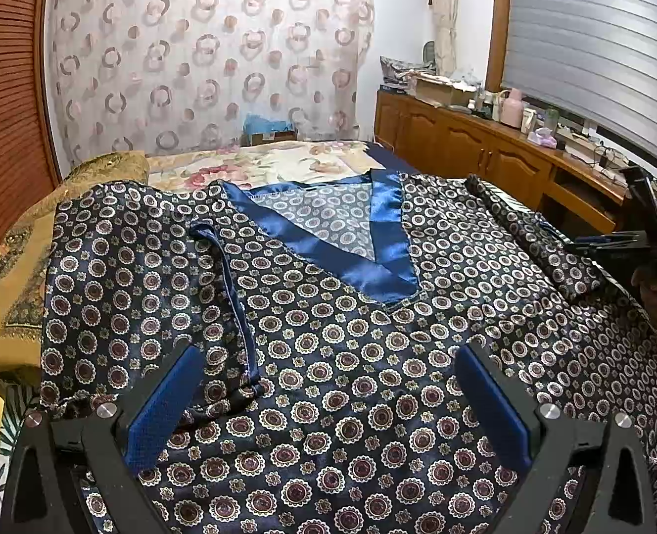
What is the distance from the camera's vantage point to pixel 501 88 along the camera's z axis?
1573mm

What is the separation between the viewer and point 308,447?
142 mm

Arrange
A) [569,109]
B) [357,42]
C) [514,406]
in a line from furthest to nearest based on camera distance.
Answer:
[357,42]
[569,109]
[514,406]

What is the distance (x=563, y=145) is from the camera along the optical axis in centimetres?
125.1

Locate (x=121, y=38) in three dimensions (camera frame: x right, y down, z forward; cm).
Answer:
(-128.0, -140.7, 115.0)

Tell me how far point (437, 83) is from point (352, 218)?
1774mm

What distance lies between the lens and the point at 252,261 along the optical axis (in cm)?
26.1

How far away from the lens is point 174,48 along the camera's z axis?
1373mm

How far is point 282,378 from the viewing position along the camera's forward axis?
0.177 metres

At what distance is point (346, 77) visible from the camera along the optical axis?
193.4 cm

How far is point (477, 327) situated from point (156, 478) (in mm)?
241

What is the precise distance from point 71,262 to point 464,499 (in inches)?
11.46

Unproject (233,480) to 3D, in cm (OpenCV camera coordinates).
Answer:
(-4.8, 10.8, 12.2)

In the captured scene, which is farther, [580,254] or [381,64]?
[381,64]

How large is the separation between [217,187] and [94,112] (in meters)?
1.950

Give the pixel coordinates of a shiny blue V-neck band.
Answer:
(374, 270)

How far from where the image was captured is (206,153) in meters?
1.312

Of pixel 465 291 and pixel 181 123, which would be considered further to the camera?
pixel 181 123
